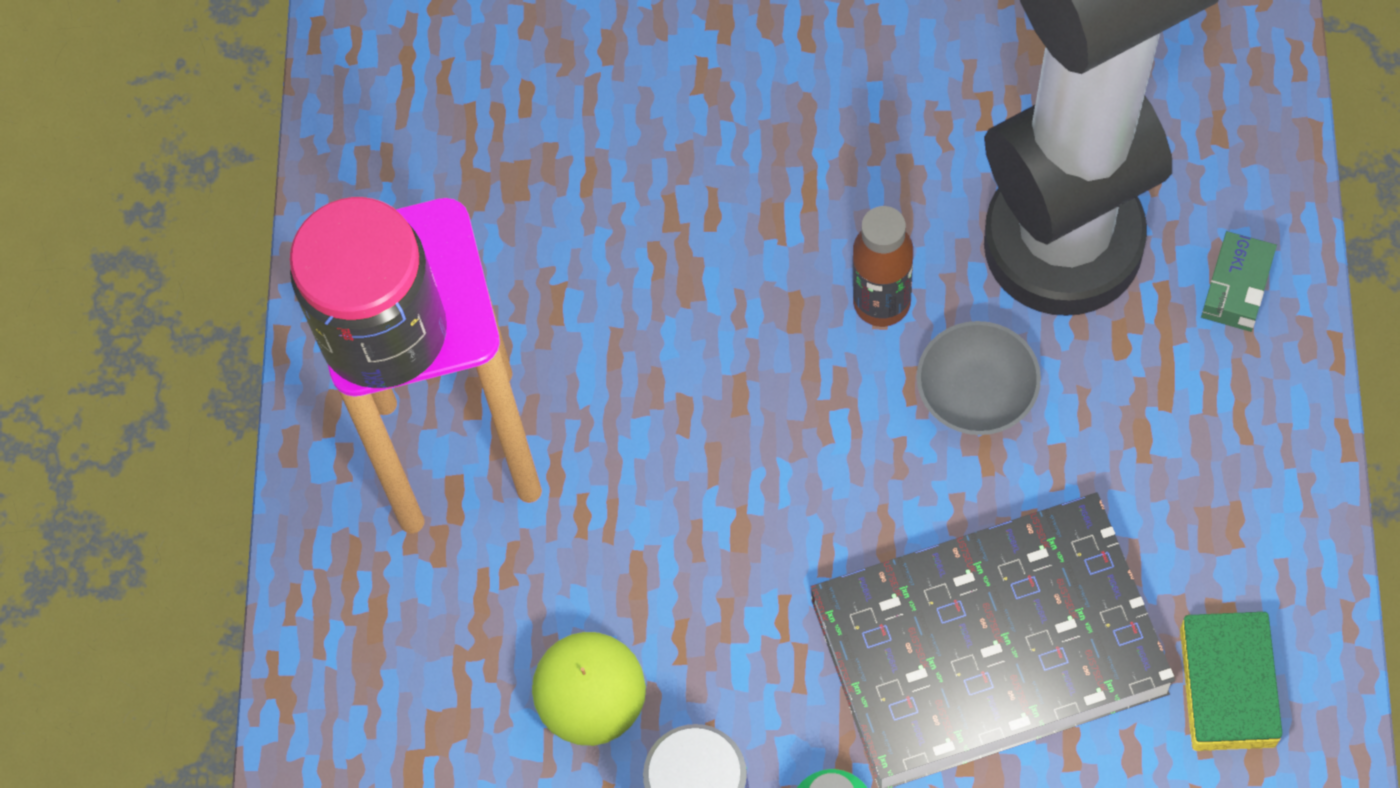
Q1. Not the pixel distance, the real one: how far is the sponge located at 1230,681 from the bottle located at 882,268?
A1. about 1.2 ft

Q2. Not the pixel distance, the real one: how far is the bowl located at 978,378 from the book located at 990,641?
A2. about 0.7 ft

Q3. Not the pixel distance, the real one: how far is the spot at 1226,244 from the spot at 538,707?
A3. about 2.0 ft

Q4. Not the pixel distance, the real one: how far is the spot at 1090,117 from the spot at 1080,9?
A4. about 0.5 ft

